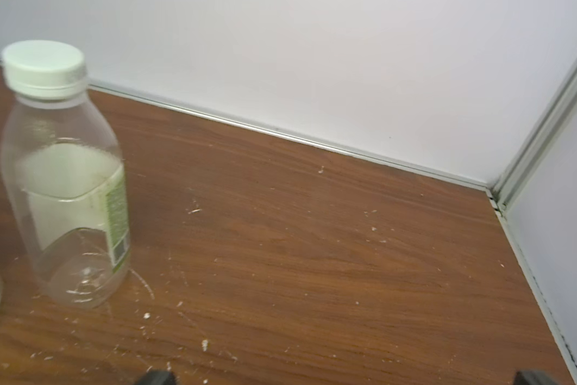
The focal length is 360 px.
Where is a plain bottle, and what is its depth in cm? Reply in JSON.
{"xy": [59, 149], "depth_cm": 23.8}
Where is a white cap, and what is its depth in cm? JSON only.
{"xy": [45, 69], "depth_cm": 21.7}
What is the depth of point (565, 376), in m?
0.423
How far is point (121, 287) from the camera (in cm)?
34.6
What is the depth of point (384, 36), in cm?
53.1
